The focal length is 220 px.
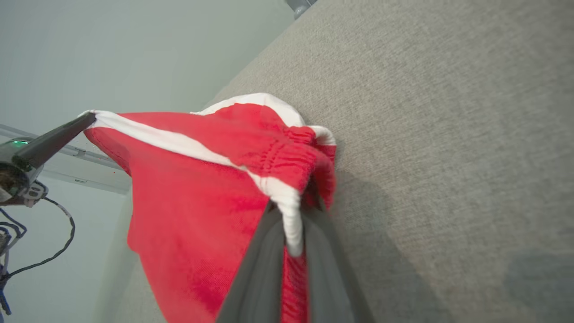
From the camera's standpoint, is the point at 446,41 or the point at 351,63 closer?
the point at 446,41

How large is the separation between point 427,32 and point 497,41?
0.036m

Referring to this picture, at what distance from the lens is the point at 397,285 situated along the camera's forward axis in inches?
3.51

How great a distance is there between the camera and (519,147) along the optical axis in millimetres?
78

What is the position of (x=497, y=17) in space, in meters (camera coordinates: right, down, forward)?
(0.102, -0.069, 0.098)

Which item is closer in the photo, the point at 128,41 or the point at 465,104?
the point at 465,104

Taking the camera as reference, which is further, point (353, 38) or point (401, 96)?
point (353, 38)

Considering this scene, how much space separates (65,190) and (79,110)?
34.7cm

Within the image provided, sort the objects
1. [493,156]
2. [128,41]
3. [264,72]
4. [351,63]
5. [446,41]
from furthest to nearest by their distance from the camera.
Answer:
[128,41], [264,72], [351,63], [446,41], [493,156]

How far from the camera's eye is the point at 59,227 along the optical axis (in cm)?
75.5

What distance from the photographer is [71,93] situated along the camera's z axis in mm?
624

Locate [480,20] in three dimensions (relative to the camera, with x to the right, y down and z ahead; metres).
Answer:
(0.097, -0.070, 0.103)

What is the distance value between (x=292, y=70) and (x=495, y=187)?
0.168 meters

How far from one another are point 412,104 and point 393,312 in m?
0.097

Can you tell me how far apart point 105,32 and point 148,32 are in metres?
0.099

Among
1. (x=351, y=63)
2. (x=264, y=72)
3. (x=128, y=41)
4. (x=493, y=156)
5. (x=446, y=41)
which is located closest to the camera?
(x=493, y=156)

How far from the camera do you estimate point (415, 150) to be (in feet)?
0.337

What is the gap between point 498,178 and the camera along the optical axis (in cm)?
7.9

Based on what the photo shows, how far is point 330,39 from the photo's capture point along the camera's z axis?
0.583ft

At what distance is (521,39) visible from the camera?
3.48 inches

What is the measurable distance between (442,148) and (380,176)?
0.029 m

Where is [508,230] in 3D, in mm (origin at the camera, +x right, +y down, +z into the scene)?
(78, 24, 73)

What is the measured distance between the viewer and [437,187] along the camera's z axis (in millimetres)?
92
